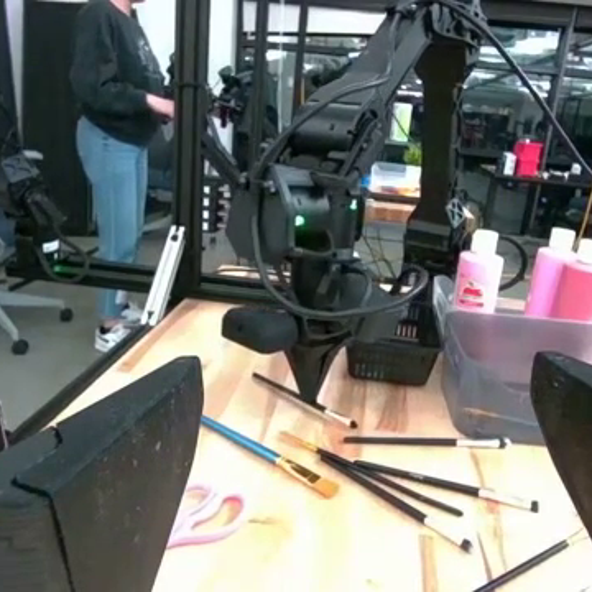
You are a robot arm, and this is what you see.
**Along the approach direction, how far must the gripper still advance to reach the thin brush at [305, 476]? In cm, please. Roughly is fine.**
26

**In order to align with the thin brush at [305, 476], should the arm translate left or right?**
left

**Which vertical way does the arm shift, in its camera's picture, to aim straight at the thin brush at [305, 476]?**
down

